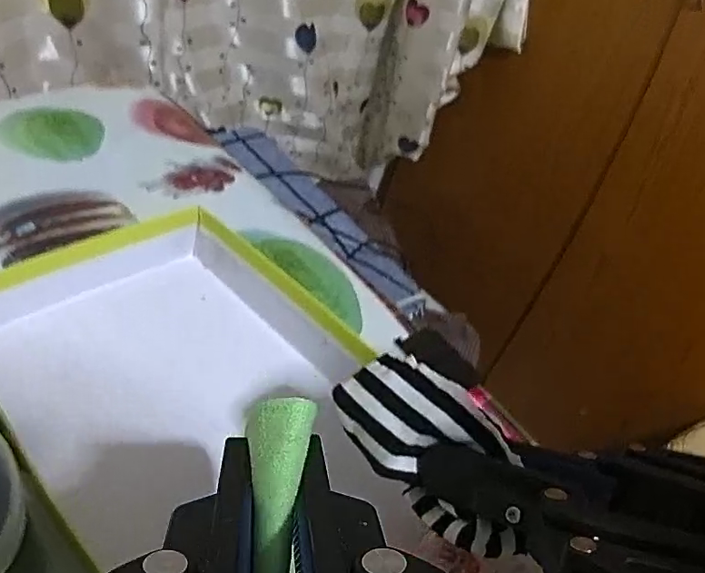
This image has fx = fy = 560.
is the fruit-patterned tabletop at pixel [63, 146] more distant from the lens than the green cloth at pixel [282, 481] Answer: yes
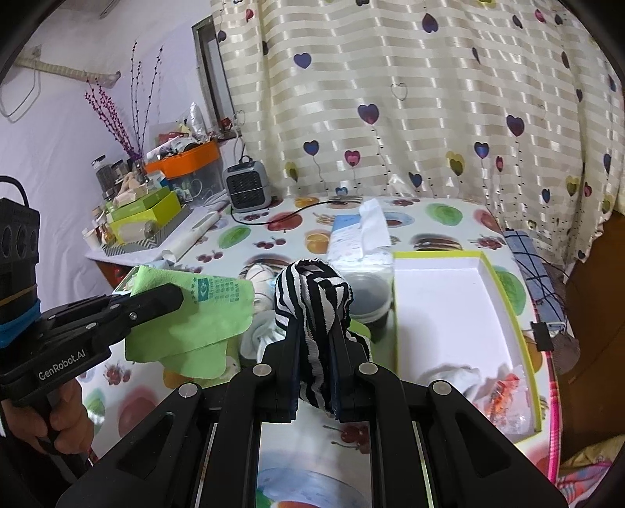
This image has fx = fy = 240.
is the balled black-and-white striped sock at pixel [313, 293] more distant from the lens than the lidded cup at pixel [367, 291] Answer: no
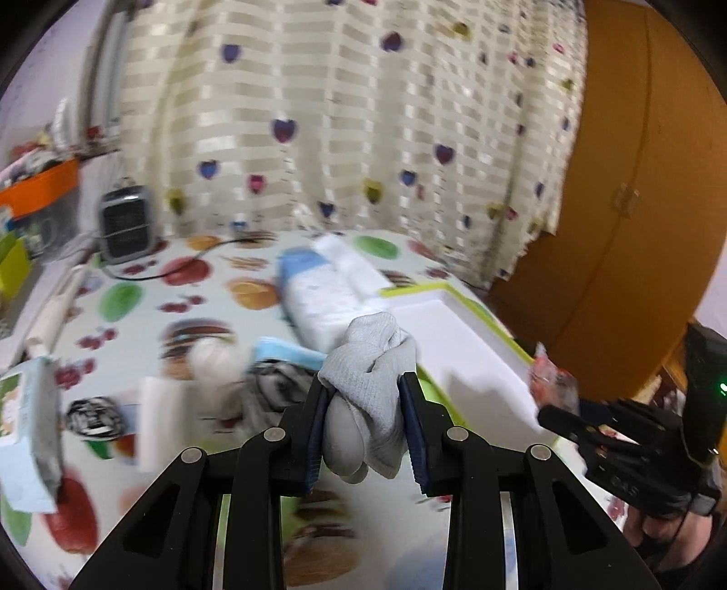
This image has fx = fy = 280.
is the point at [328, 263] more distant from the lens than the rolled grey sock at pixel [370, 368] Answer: yes
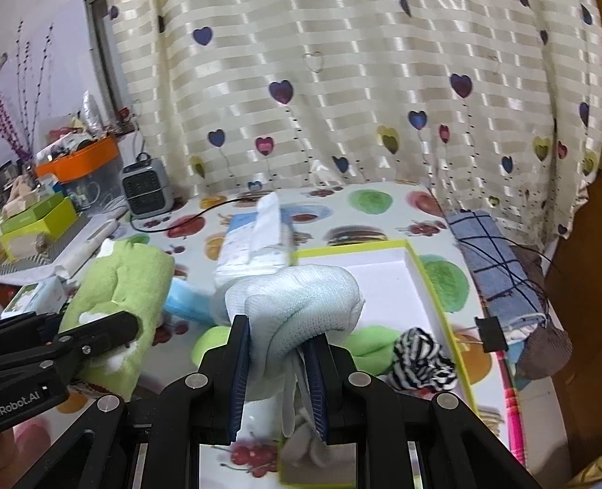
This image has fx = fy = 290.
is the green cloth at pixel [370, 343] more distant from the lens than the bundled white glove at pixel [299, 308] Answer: yes
